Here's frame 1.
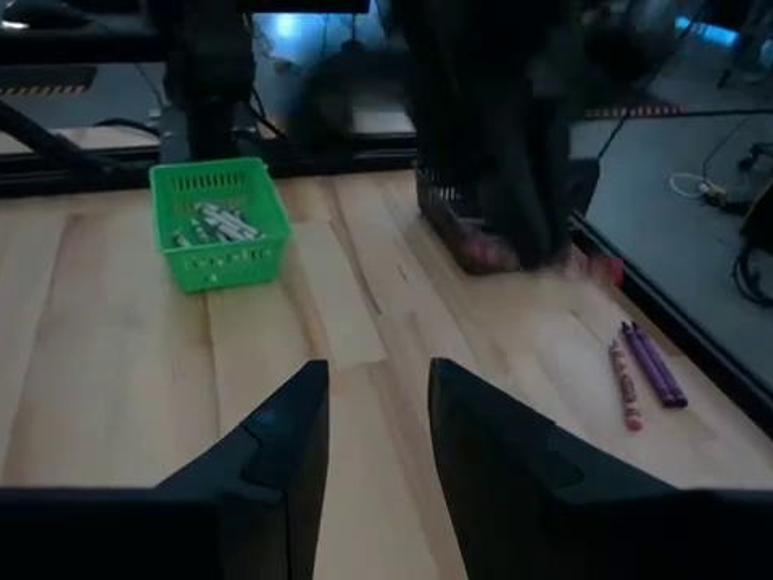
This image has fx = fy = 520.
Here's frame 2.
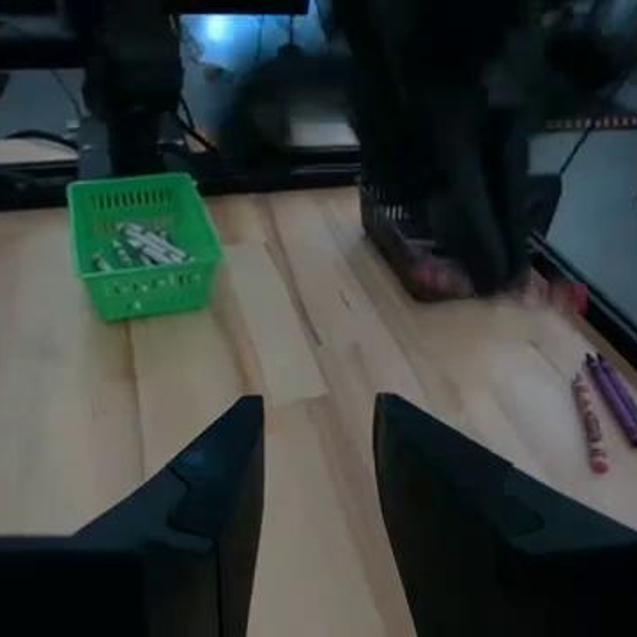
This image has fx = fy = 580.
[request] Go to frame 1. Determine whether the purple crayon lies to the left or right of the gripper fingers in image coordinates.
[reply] Right
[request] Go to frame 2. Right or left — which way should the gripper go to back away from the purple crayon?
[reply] Left
